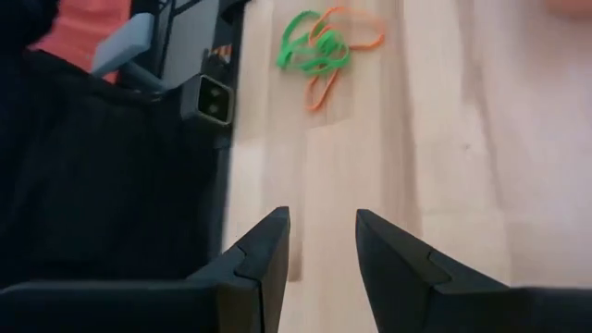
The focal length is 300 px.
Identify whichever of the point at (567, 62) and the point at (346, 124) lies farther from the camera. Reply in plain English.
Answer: The farther one is the point at (346, 124).
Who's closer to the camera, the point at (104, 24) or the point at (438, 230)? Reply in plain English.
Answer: the point at (438, 230)
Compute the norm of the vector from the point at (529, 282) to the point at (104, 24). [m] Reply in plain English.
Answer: ~2.243 m
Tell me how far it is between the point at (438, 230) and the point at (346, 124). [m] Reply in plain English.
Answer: I get 0.108 m.
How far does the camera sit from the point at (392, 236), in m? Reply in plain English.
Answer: The depth is 0.081 m.
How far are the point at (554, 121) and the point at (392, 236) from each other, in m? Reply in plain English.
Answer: They're about 0.162 m apart.
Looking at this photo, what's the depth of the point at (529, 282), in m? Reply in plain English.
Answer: The camera is 0.163 m from the point at (529, 282).
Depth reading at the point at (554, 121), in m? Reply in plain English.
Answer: The depth is 0.173 m.
